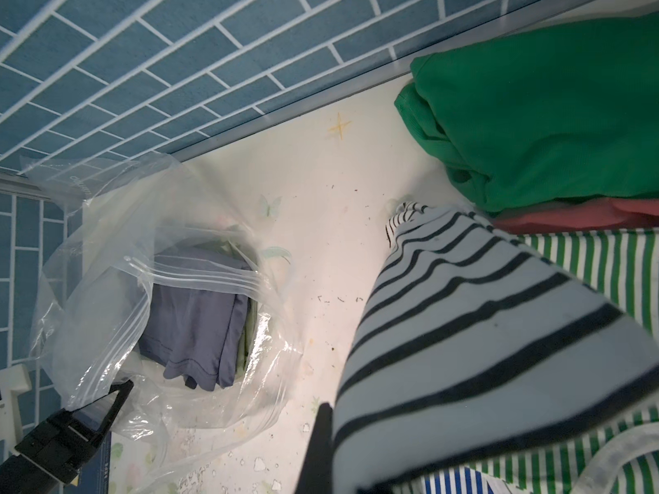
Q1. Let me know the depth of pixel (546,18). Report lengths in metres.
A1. ~0.287 metres

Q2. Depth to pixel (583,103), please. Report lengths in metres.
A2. ~0.244 metres

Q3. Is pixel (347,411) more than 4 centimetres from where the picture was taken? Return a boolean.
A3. True

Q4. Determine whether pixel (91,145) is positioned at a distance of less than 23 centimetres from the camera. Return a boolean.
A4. False

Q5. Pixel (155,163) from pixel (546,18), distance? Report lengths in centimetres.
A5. ~61.1 centimetres

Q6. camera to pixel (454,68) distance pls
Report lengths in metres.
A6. ~0.293 metres

